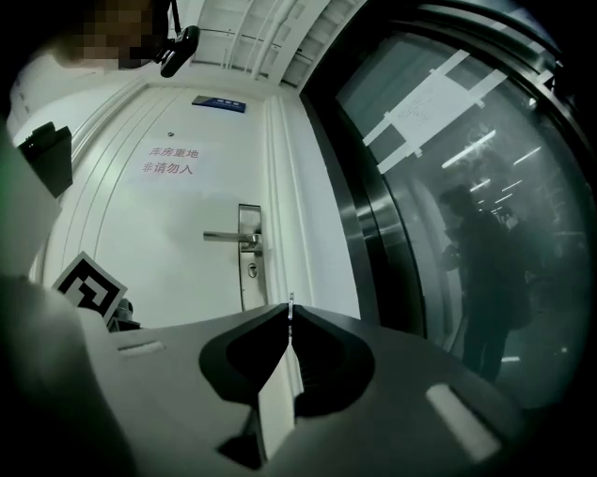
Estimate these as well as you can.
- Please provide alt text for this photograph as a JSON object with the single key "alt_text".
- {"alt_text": "Fisheye view over a gripper facing a pale door, with a dark glass panel reflecting a standing figure on the right."}
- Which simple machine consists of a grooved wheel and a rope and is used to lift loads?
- A pulley
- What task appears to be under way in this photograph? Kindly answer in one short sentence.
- The gripper appears to be approaching a closed door, possibly to unlock or open it.
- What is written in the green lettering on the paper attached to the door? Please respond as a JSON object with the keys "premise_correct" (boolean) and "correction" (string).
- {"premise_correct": false, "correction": "The lettering on the paper attached to the door is red, not green."}
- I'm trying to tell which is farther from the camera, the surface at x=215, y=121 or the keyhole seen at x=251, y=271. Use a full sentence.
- As for the surface at x=215, y=121 and the keyhole seen at x=251, y=271, the farther away is the surface at x=215, y=121.
